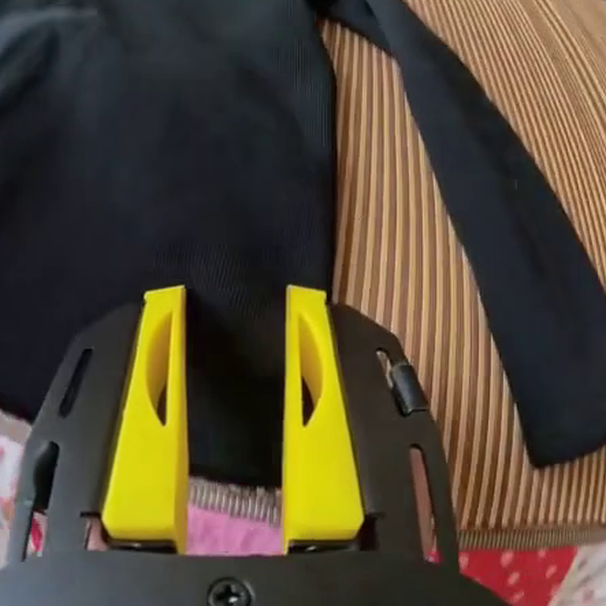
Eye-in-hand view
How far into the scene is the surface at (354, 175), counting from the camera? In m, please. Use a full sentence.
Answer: The surface at (354, 175) appears at a camera distance of 0.231 m.
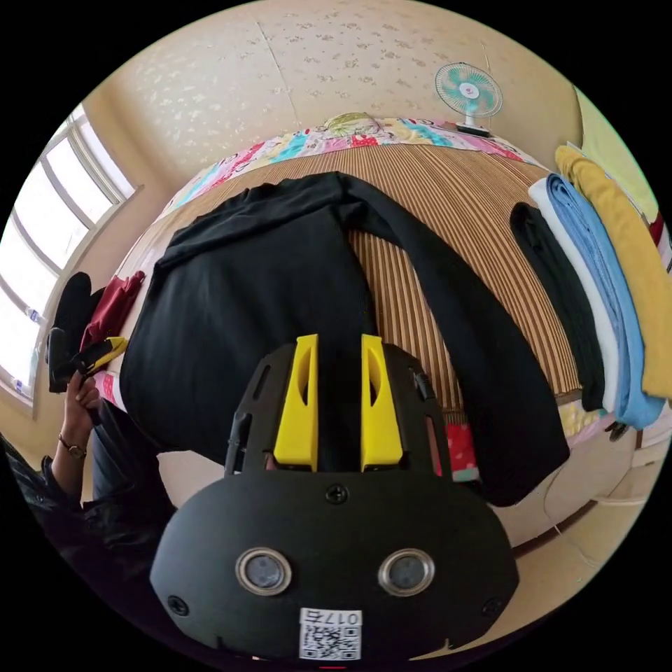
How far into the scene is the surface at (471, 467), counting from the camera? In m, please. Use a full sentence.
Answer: The surface at (471, 467) appears at a camera distance of 0.142 m.
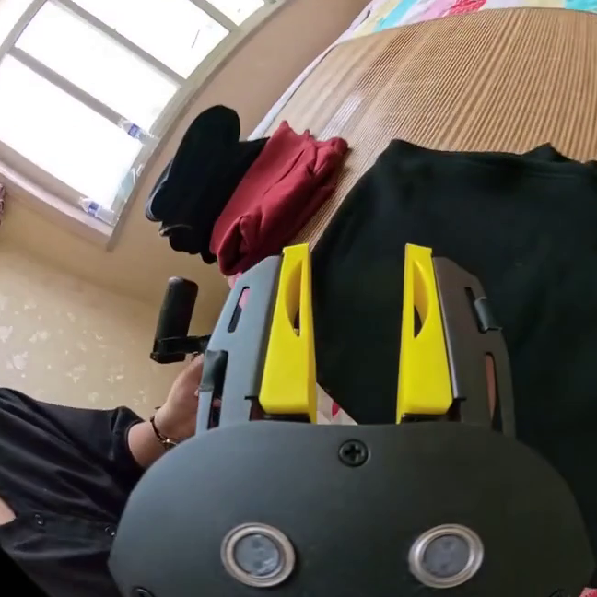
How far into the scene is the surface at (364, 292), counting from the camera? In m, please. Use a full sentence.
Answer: The surface at (364, 292) appears at a camera distance of 0.285 m.
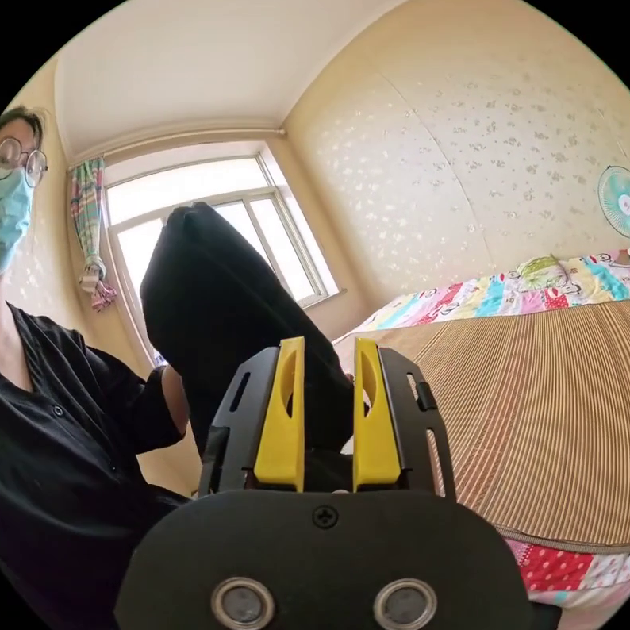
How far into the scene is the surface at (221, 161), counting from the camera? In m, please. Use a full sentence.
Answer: The surface at (221, 161) appears at a camera distance of 2.222 m.
